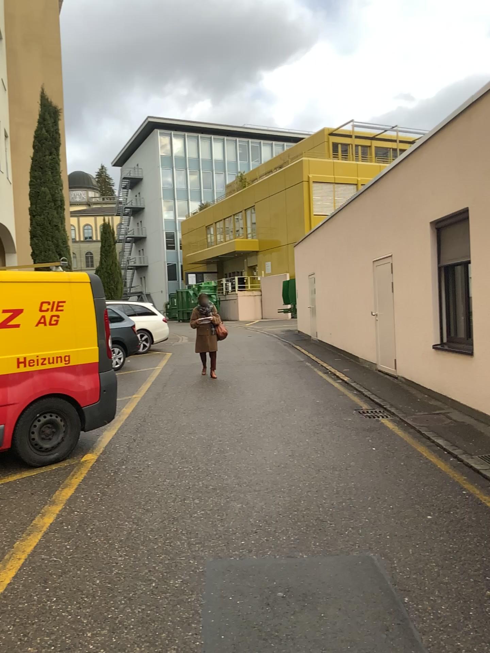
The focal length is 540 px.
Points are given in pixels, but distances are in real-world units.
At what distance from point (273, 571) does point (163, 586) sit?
0.61 metres

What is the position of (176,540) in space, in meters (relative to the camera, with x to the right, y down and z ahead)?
(-0.44, 1.43, 3.49)

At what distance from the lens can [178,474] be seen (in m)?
4.69

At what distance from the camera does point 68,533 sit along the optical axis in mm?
3662

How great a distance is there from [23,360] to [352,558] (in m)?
3.40

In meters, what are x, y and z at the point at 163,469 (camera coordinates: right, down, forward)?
(-0.72, 1.34, 4.83)

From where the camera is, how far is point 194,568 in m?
3.14

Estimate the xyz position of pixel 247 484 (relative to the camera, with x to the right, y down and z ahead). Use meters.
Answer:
(0.03, 1.36, 4.45)

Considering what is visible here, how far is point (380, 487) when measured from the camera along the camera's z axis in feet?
14.3

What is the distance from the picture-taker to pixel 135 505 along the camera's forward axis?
4.08m

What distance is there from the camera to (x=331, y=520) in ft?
12.4

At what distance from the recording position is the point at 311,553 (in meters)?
3.33

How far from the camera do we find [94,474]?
15.8 feet

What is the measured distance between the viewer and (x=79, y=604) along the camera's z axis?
111 inches

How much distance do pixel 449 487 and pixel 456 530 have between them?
30.1 inches
